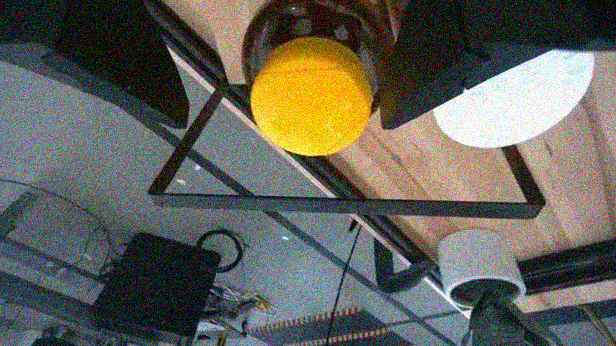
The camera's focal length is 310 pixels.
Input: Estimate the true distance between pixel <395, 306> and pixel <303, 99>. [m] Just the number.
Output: 2.67
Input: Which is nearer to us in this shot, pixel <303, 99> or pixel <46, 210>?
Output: pixel <303, 99>
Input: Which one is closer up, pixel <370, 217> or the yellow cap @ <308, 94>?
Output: yellow cap @ <308, 94>
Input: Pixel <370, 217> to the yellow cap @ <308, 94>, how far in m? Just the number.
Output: 0.32
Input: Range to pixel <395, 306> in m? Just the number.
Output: 2.45
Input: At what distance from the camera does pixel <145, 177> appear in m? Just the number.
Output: 1.70
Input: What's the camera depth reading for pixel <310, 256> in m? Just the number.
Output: 2.08
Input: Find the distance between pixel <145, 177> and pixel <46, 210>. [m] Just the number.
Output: 0.94
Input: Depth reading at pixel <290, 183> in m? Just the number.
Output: 1.61
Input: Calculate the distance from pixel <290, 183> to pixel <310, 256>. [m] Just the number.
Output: 0.70
